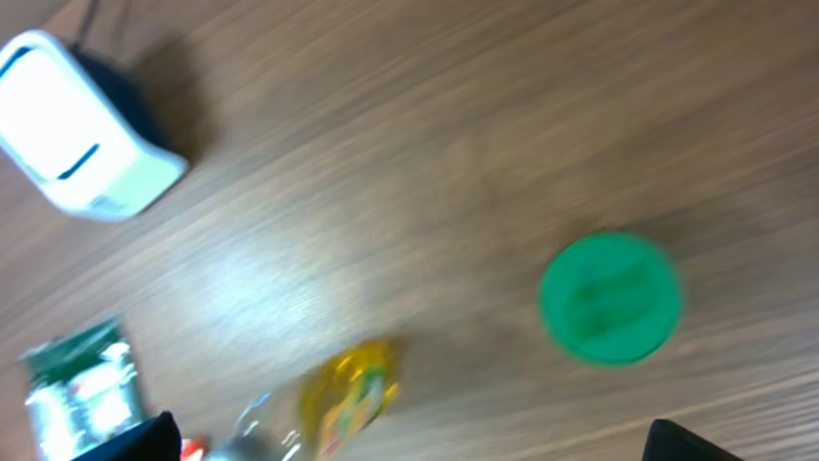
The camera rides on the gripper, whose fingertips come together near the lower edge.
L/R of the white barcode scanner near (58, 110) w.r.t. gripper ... left
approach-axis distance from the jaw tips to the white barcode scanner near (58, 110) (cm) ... 29.4
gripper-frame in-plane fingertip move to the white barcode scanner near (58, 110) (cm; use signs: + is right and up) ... -26.4, 2.9
